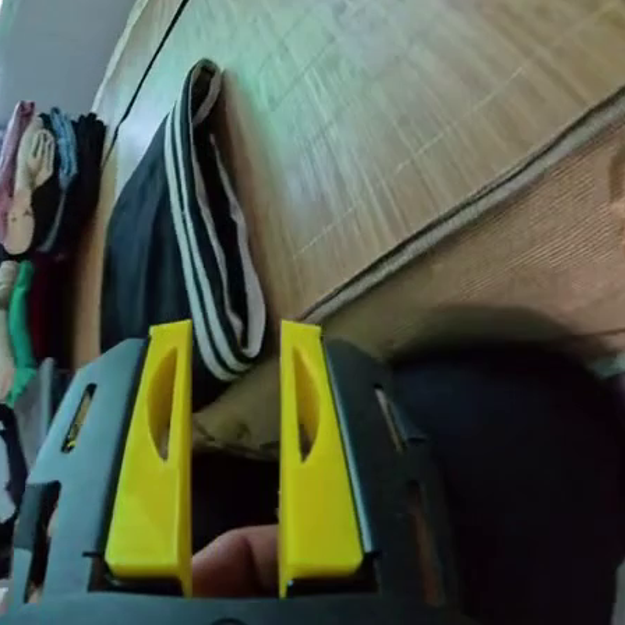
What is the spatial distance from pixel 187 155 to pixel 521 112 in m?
0.240

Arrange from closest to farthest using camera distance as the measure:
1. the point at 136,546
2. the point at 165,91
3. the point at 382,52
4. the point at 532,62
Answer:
the point at 136,546
the point at 532,62
the point at 382,52
the point at 165,91

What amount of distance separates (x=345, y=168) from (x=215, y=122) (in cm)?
23.2

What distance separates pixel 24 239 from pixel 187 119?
0.934 meters

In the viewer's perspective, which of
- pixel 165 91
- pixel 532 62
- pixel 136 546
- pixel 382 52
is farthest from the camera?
pixel 165 91

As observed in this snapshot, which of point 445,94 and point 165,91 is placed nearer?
point 445,94

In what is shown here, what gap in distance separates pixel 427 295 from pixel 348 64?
17.0 cm

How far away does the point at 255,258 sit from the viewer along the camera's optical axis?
0.928ft

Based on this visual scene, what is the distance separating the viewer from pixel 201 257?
0.836ft

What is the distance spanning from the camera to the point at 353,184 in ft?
0.723

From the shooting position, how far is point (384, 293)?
20.3 centimetres

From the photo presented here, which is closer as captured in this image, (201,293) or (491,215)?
(491,215)

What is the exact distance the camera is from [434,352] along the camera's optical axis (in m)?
0.206

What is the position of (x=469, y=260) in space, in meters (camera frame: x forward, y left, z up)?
(0.176, -0.073, 0.025)

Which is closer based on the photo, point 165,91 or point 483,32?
point 483,32

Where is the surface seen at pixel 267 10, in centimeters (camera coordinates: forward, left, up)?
(35.2, 3.4, 32.6)

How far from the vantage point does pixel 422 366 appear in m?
0.201

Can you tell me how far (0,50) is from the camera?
1.545 m

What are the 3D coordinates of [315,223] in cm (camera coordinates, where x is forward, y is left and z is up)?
(23.9, -0.3, 5.4)

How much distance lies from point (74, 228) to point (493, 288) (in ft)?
3.666

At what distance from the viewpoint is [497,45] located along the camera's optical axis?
0.161m

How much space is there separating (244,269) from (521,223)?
171mm

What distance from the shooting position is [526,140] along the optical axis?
0.487 ft
